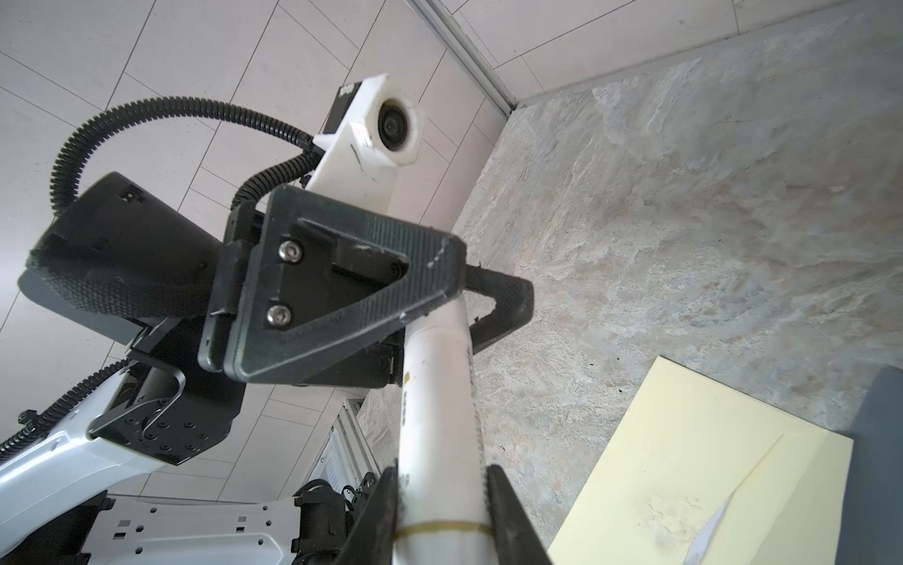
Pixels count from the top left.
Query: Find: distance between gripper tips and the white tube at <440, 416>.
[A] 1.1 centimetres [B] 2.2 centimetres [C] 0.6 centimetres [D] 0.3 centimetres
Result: B
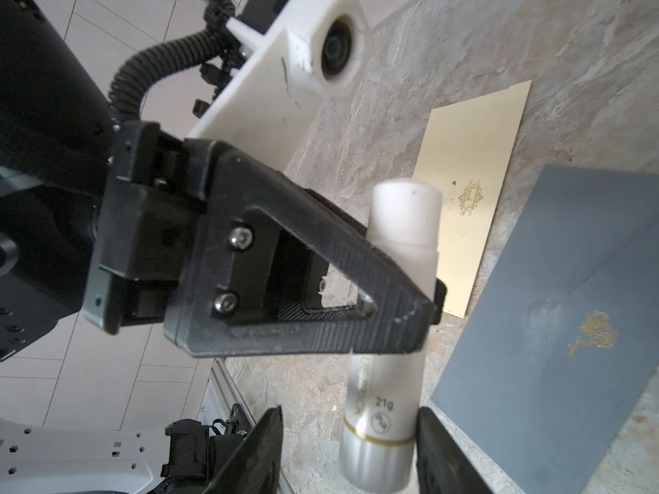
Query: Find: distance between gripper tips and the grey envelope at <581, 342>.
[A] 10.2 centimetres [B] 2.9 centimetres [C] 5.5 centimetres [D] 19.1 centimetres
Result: D
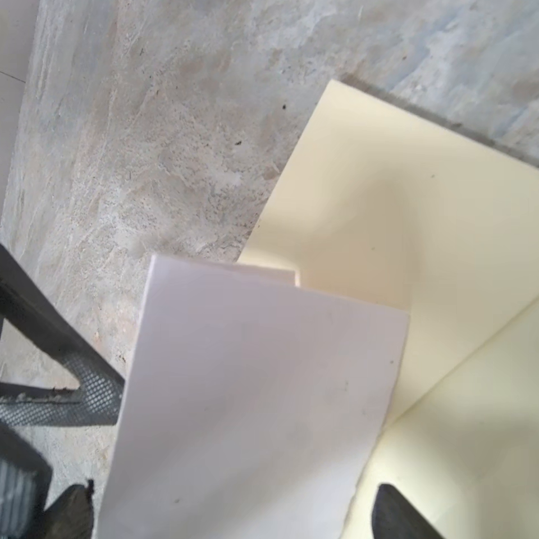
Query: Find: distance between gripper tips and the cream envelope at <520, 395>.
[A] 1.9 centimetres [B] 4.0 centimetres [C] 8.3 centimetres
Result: C
